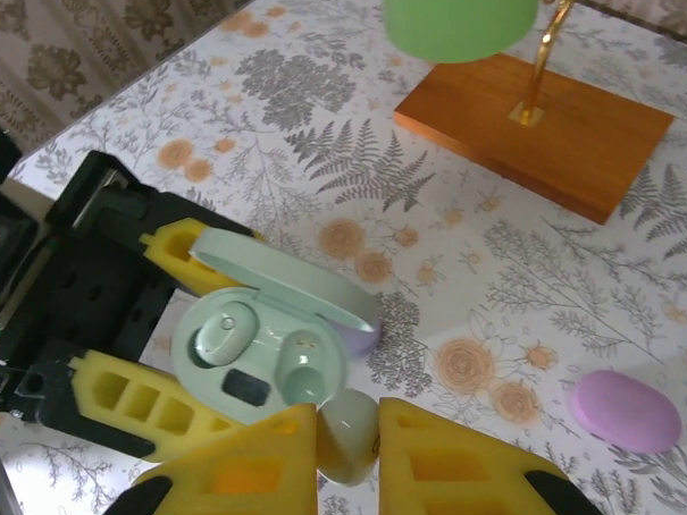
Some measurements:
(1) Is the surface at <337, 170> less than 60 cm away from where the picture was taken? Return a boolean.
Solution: True
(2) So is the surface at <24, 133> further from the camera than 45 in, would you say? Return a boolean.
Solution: False
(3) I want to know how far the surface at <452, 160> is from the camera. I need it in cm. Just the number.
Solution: 41.2
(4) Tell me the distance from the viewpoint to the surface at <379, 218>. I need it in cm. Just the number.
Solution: 39.5
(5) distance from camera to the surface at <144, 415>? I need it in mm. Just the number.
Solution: 145
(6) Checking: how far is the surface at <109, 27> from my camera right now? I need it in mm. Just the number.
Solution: 558
